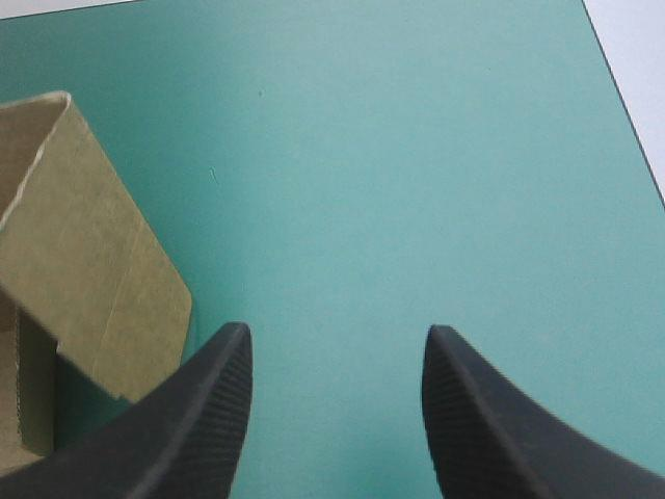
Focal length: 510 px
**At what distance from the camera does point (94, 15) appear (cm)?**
That's 53.9 cm.

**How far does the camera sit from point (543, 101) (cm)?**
About 44.0 cm.

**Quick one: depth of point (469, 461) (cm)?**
Its depth is about 8.9 cm.

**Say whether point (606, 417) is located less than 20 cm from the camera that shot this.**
No

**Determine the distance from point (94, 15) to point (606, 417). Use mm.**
Just about 583 mm.

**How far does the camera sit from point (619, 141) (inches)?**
That's 16.5 in.

